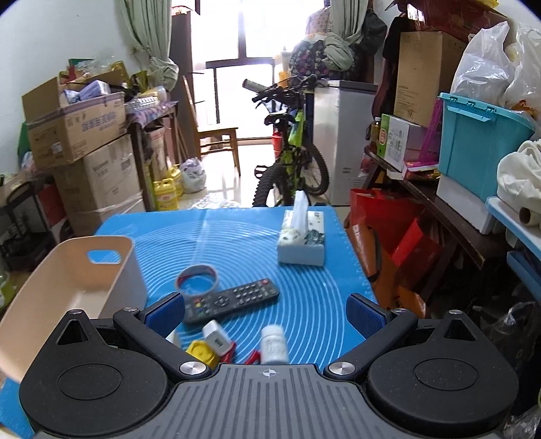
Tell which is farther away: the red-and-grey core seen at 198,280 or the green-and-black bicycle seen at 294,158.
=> the green-and-black bicycle
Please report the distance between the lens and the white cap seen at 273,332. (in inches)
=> 12.9 in
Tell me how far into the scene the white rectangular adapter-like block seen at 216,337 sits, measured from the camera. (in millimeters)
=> 306 mm
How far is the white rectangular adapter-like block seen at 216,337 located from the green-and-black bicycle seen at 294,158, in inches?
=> 37.0 in
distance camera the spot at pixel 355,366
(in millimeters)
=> 59 mm
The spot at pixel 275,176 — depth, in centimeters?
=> 87.0 cm
